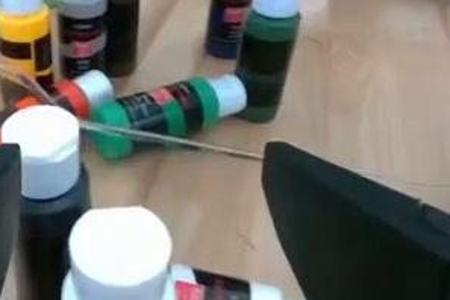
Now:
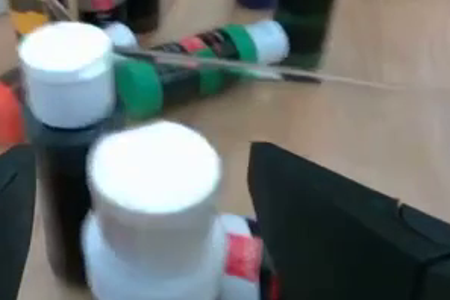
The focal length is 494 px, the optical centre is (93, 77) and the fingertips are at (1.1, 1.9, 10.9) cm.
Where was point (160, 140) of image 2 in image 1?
[125, 223]
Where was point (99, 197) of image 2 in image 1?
[74, 267]
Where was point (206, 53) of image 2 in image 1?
[173, 106]
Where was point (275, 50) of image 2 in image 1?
[234, 102]
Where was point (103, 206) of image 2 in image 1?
[77, 275]
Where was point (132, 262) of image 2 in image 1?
out of view
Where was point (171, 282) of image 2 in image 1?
out of view
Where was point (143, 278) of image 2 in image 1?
out of view
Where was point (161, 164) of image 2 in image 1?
[125, 243]
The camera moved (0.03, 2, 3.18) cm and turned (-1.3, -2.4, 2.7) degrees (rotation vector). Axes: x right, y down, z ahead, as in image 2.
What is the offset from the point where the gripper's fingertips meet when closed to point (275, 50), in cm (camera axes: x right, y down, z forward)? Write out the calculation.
Same point in image 1: (234, 102)
Lens distortion: small
With the camera's turn undone = (234, 102) rotated by (1.3, 2.4, -2.7) degrees = (257, 84)
Disparity in y = 84 - 50 = 34 px
Pixels from centre = 84 - 77 = 7 px
Depth = (focal length * move down - pixels from centre * move ahead) / disparity = (494 * 2 - 7 * 3.18) / 34 = (988 - 22.26) / 34 = 965.74 / 34 = 28.4 cm
Right of the camera = (x - centre x) * depth / focal length = (275 - 93) * 28.4 / 494 = 10.5 cm
Down from the camera = (y - centre y) * depth / focal length = (50 - 77) * 28.4 / 494 = -1.6 cm
From the fingertips = (right, down, depth) - fingertips = (10.5, -1.6, 28.4) - (1.1, 1.9, 10.9) = (9.4, -3.5, 17.5) cm
Would the fingertips close on that exact spot? no
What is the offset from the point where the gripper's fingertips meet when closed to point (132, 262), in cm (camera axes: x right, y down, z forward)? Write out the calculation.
Same point in image 1: out of view, so can't triangulate
Depth by eye: about 11.2 cm
Right of the camera = (x - centre x) * depth / focal length = (132 - 93) * 11.2 / 494 = 0.9 cm
Down from the camera = (y - centre y) * depth / focal length = (262 - 77) * 11.2 / 494 = 4.2 cm
From the fingertips = (right, down, depth) - fingertips = (0.9, 4.2, 11.2) - (1.1, 1.9, 10.9) = (-0.2, 2.3, 0.3) cm
Would the fingertips close on that exact spot? no
